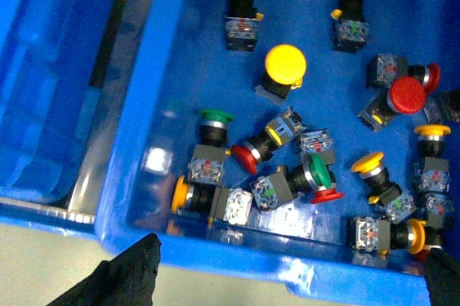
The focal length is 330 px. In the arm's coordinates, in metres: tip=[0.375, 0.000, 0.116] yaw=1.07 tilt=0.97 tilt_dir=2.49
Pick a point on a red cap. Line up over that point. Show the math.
Red cap: at (408, 96)
Going straight down, the gripper lands at: (242, 279)
Offset right in the picture ≈ 0.165 m
Offset up in the picture ≈ 0.184 m
Picture right, in the arm's axes = (cos(yaw), sin(yaw)) = (cos(1.07), sin(1.07)) = (0.480, 0.877)
Picture up, in the arm's axes = (-sin(yaw), cos(yaw)) = (-0.877, 0.480)
Move = offset right × picture right + offset up × picture up = 0.165 × (0.480, 0.877) + 0.184 × (-0.877, 0.480) = (-0.082, 0.233) m
New position = tip + move = (0.375, 0.000) + (-0.082, 0.233) = (0.293, 0.233) m
Distance to move = √((-0.082)² + 0.233²) = 0.247 m
Already lined up (within 0.02 m)? 0.247 ≥ 0.02, so no
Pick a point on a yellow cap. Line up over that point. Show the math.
Yellow cap: at (286, 64)
Going straight down, the gripper lands at: (242, 279)
Offset right in the picture ≈ 0.044 m
Offset up in the picture ≈ 0.207 m
Picture right, in the arm's axes = (cos(yaw), sin(yaw)) = (cos(1.07), sin(1.07)) = (0.480, 0.877)
Picture up, in the arm's axes = (-sin(yaw), cos(yaw)) = (-0.877, 0.480)
Move = offset right × picture right + offset up × picture up = 0.044 × (0.480, 0.877) + 0.207 × (-0.877, 0.480) = (-0.160, 0.138) m
New position = tip + move = (0.375, 0.000) + (-0.160, 0.138) = (0.215, 0.138) m
Distance to move = √((-0.160)² + 0.138²) = 0.211 m
Already lined up (within 0.02 m)? 0.211 ≥ 0.02, so no
